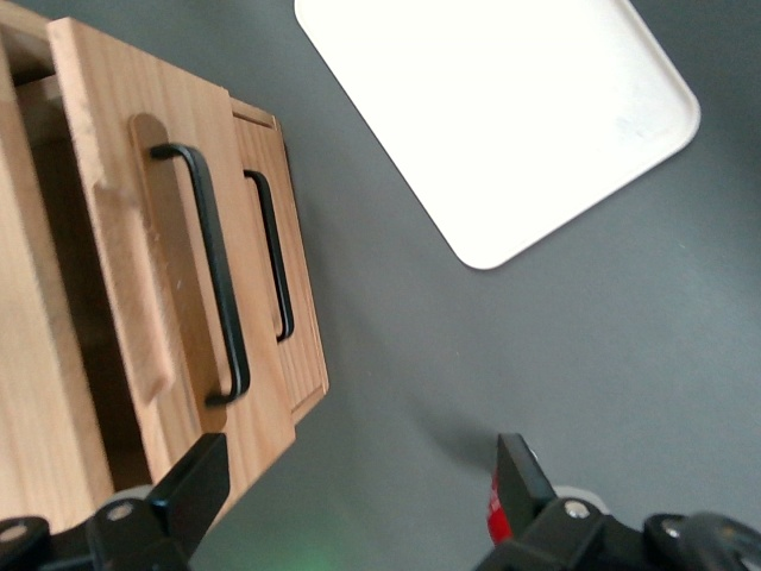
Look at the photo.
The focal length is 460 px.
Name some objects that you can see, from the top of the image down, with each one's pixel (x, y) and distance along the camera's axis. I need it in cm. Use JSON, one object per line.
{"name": "white tray", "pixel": [508, 120], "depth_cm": 48.4}
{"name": "wooden drawer cabinet", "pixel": [156, 295], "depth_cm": 27.1}

